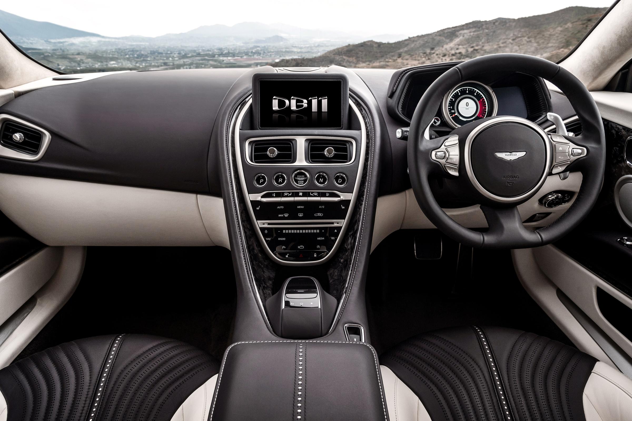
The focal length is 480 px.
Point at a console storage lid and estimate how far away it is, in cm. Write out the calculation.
Pixel: (299, 382)
Endpoints: (218, 382), (381, 382)
Apparent size = 381 - 218 = 163 px
Real size ~ 23.4 cm
Distance from the camera = focal length * real size / apparent size = 480 * 23.4 / 163 = 68.9 cm
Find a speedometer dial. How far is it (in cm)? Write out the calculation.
Pixel: (469, 103)
Endpoints: (443, 112), (495, 95)
Apparent size = sqrt((495 - 443)**2 + (112 - 95)**2) = 55 px
Real size ~ 10.8 cm
Distance from the camera = focal length * real size / apparent size = 480 * 10.8 / 55 = 94.3 cm
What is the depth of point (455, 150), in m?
0.834
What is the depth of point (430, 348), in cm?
86.3
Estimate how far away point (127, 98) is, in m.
1.067
